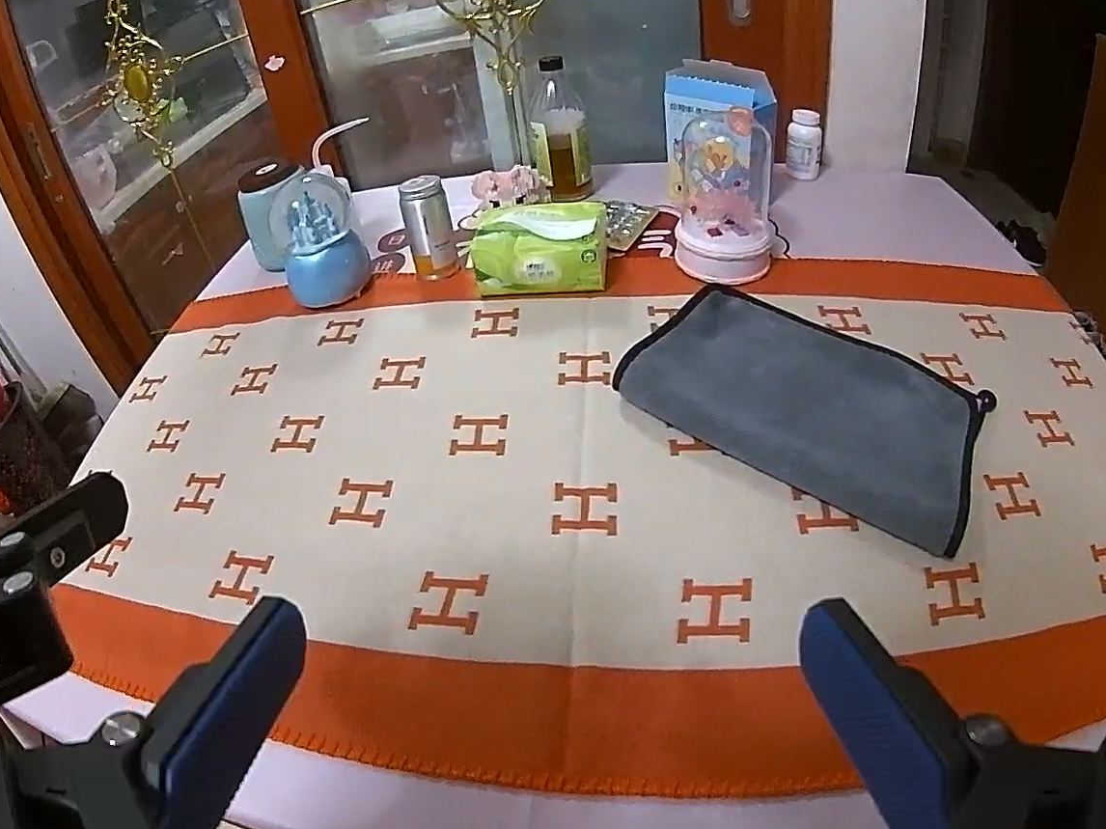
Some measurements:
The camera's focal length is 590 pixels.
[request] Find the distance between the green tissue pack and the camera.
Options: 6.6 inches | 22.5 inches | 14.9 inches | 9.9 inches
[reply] 22.5 inches
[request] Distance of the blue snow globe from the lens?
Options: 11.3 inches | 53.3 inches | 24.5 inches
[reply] 24.5 inches
